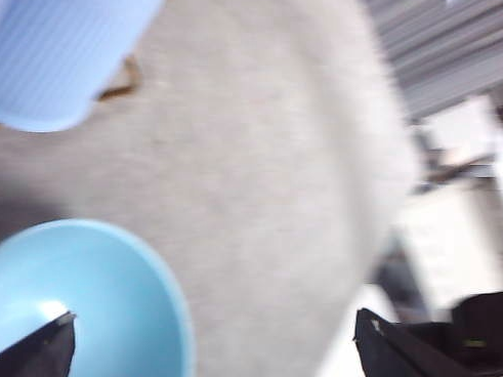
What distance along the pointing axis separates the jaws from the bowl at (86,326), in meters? 0.103 meters forward.
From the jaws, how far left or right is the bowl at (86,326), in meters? Should be 0.069 meters to the left.
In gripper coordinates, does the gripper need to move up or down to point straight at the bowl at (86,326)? It's down in the gripper's frame.
